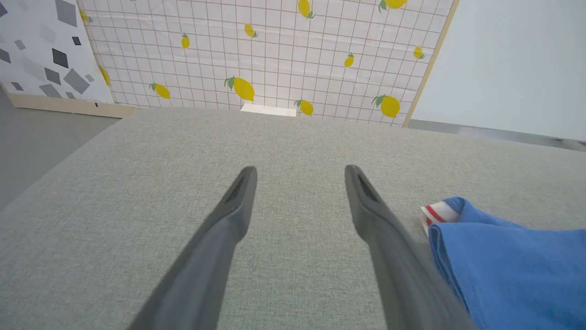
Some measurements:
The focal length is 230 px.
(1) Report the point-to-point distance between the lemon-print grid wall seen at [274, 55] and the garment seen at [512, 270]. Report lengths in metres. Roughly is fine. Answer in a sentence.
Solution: The lemon-print grid wall seen at [274, 55] and the garment seen at [512, 270] sit about 0.82 meters from each other.
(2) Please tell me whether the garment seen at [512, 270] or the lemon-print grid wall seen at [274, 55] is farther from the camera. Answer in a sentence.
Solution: Of the garment seen at [512, 270] and the lemon-print grid wall seen at [274, 55], the one with the larger depth is the lemon-print grid wall.
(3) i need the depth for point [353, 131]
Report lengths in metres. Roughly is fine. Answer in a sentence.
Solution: Seen from the camera, point [353, 131] lies at a depth of 0.38 meters.
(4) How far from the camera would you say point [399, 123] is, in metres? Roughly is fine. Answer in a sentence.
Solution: By my estimate, point [399, 123] is 0.93 meters from the camera.
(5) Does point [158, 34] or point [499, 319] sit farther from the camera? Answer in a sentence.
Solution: Looking at point [158, 34] and point [499, 319], the one further back is point [158, 34].
